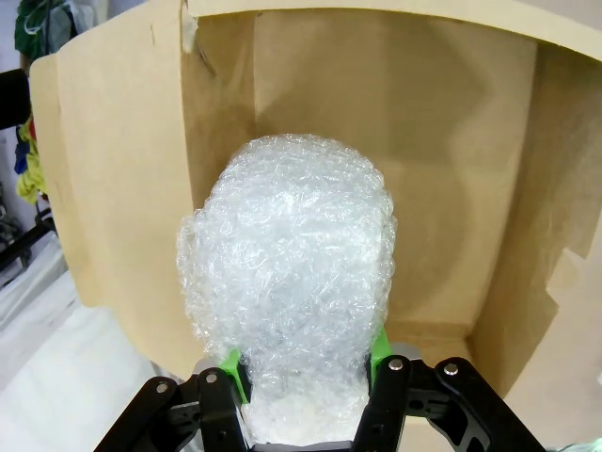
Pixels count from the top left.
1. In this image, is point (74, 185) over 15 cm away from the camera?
yes
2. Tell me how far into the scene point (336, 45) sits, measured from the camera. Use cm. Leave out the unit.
18.1
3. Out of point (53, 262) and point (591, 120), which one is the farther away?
point (53, 262)
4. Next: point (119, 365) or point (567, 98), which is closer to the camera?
point (567, 98)
